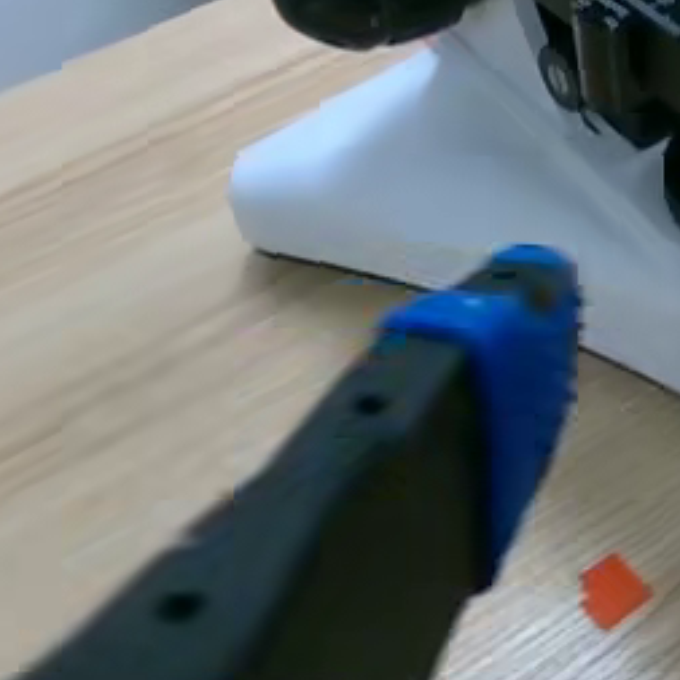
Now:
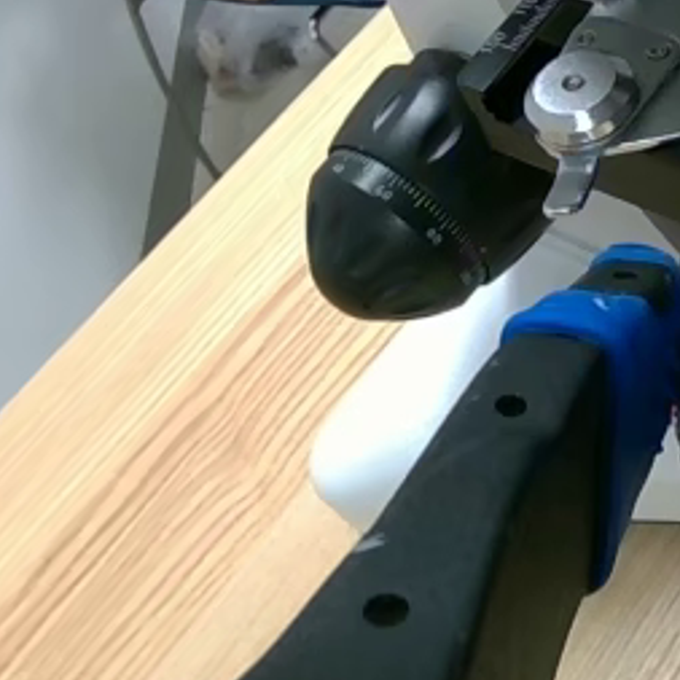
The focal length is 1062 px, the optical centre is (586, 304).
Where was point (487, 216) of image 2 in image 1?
out of view
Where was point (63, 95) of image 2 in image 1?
out of view
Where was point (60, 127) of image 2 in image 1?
out of view
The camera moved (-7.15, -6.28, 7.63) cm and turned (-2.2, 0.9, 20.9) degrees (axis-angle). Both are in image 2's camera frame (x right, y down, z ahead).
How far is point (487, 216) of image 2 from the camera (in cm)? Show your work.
Match in image 1: out of view, so can't triangulate
Depth ~ 23.9 cm
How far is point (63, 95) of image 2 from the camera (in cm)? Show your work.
Match in image 1: out of view, so can't triangulate
Depth ~ 141.1 cm
